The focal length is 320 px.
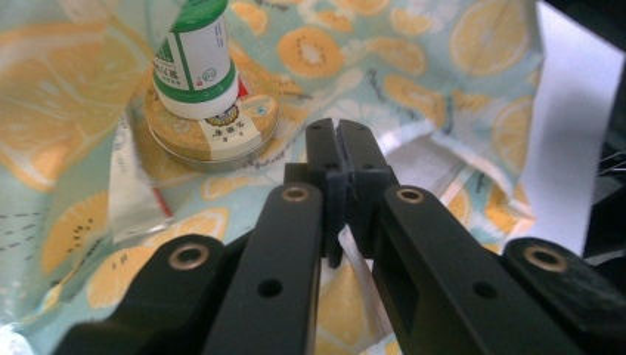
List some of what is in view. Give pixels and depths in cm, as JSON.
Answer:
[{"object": "small white bottle", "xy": [195, 62], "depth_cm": 14.3}, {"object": "flat round tin", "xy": [210, 133], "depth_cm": 17.5}]

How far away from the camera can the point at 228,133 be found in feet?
0.58

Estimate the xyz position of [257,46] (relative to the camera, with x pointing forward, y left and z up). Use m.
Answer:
(0.231, 0.040, 0.095)

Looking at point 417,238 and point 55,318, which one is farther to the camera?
point 55,318

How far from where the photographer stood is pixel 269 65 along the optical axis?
0.746ft

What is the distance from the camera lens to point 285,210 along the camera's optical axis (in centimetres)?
7.1

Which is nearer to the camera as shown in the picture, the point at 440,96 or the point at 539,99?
the point at 440,96

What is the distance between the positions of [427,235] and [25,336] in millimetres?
166

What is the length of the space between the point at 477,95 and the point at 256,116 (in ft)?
0.55

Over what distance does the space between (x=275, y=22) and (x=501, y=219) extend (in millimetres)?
215

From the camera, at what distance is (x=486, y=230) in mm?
213

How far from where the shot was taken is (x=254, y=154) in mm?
193

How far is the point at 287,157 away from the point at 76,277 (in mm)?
123

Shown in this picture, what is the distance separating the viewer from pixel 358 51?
0.25 meters

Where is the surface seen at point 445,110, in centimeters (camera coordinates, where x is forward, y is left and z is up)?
(24.0, -9.9, 5.1)

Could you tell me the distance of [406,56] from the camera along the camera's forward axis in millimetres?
248

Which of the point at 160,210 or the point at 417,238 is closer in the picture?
the point at 417,238

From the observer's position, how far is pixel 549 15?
313 millimetres
